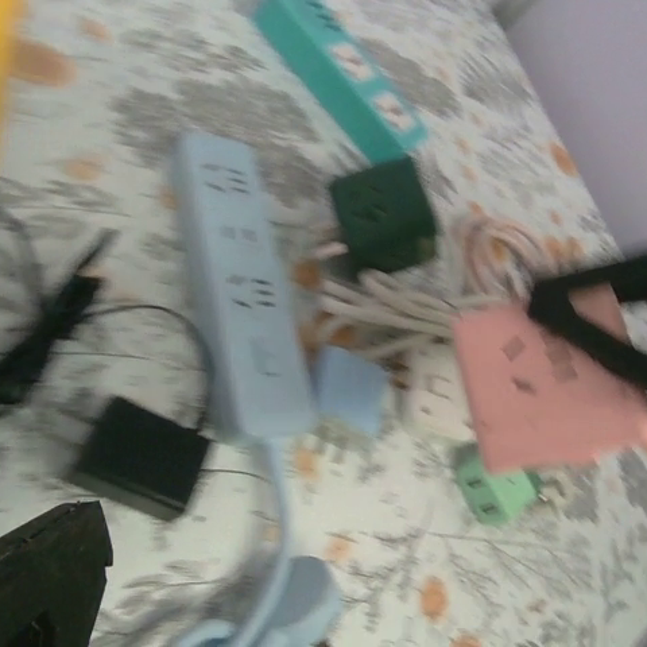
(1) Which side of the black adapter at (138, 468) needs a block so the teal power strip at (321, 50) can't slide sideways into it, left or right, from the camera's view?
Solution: right
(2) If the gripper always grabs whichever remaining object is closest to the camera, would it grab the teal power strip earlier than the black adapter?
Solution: no
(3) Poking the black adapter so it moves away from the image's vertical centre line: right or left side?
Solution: right
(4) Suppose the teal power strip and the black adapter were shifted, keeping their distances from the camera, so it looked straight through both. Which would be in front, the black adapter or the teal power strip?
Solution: the black adapter
